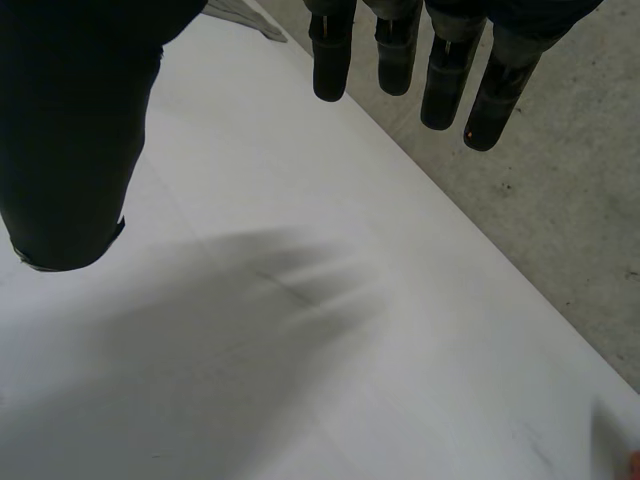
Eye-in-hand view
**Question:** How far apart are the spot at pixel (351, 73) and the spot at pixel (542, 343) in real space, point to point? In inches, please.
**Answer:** About 22.4 inches.

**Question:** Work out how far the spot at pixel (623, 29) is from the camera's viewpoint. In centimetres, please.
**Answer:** About 52.2 centimetres.

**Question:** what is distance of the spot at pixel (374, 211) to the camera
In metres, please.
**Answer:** About 0.397 metres.

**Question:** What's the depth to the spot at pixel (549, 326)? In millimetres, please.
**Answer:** About 505 millimetres.

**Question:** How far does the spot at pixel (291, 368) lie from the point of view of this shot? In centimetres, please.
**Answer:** About 19.1 centimetres.

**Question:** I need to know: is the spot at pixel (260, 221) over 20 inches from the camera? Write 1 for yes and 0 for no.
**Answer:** 0

